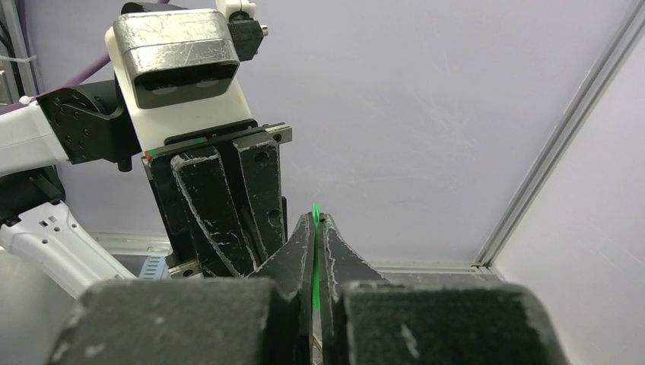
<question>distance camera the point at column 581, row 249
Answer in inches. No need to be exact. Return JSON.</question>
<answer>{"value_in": 27}</answer>
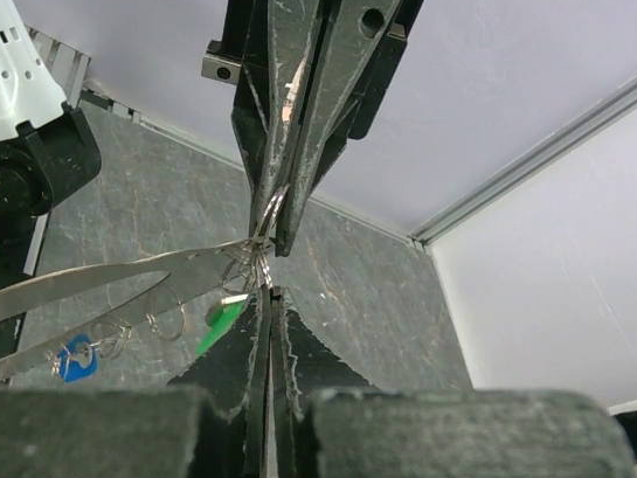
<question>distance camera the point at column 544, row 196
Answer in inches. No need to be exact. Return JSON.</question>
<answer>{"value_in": 36}</answer>
